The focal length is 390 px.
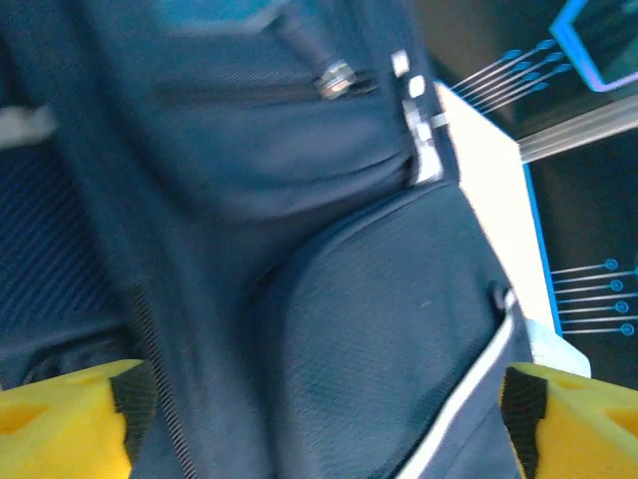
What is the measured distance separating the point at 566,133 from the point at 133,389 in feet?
2.80

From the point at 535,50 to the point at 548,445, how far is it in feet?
2.03

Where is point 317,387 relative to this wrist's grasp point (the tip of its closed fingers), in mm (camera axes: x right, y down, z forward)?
(-2, 18, 43)

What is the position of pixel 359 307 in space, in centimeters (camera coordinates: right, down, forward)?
(1.7, 2.8, 15.9)

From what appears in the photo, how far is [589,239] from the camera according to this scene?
0.70 m

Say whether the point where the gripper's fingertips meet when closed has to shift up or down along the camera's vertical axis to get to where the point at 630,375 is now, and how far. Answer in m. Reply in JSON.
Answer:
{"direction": "down", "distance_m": 0.189}

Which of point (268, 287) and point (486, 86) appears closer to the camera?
point (268, 287)

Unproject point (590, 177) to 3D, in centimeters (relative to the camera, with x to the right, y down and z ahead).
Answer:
(50.3, -11.4, 71.1)

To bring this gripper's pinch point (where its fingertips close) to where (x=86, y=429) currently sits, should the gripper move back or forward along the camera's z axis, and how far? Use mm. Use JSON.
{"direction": "back", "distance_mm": 23}

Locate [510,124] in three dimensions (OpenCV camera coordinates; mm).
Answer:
(361, -216, 725)

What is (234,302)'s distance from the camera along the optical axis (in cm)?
13.3

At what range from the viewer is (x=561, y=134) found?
733mm

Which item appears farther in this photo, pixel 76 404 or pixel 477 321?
pixel 477 321

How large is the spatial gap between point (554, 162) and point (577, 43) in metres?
0.28

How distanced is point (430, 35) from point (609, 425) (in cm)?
54.3

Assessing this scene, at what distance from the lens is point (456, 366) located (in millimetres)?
198

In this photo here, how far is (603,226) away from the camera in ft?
2.25

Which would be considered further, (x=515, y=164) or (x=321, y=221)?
(x=515, y=164)

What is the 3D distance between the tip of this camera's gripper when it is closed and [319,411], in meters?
0.05

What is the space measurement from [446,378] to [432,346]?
18 mm

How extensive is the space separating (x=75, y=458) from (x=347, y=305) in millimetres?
103

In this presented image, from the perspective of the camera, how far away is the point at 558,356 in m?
0.49

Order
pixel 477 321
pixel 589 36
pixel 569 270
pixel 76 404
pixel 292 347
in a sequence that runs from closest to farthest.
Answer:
pixel 76 404, pixel 292 347, pixel 477 321, pixel 589 36, pixel 569 270

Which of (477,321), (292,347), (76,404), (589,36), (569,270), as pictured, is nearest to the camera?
(76,404)

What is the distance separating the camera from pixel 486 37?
0.52m

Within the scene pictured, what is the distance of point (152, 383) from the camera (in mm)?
94

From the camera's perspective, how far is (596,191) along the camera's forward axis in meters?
0.70
